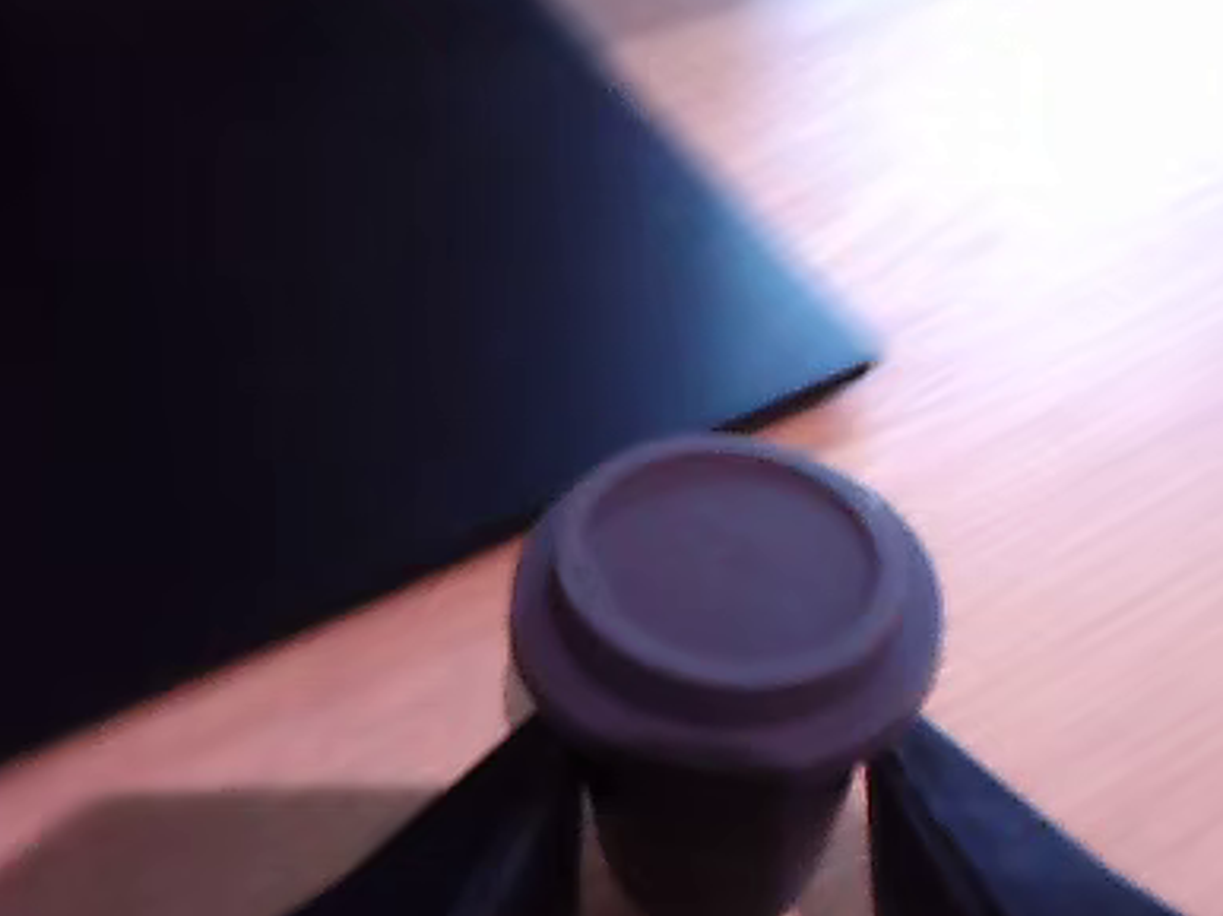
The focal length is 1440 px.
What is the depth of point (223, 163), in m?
0.218
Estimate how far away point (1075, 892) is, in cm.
9.2
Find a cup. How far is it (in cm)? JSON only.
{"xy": [723, 610], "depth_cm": 9.7}
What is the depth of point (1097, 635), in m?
0.176
